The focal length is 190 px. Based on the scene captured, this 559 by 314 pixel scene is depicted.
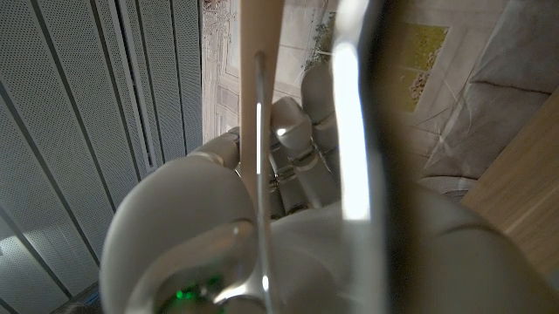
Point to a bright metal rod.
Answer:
(358,113)

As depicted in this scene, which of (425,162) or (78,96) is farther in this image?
(78,96)

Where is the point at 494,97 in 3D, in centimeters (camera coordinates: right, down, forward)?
(39.7, -10.7, 35.2)

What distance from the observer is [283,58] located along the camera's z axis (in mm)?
488

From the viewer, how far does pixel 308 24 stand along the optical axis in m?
0.437

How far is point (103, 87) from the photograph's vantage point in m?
1.079

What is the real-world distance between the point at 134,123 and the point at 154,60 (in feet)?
1.296

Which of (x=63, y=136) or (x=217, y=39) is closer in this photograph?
(x=217, y=39)

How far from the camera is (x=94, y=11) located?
0.946 metres

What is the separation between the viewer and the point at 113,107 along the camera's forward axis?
1.155 meters

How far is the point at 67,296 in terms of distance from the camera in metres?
1.329

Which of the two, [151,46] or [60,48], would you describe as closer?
[60,48]

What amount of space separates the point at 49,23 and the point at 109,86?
1.006 ft

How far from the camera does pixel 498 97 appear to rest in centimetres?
35.0

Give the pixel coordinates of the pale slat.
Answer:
(250,106)

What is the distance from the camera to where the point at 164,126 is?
1457 millimetres

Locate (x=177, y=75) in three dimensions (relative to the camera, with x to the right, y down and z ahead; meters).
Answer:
(-0.698, -0.570, 1.395)

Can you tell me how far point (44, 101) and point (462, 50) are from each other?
153.9 centimetres

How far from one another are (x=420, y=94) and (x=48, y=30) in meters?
1.423
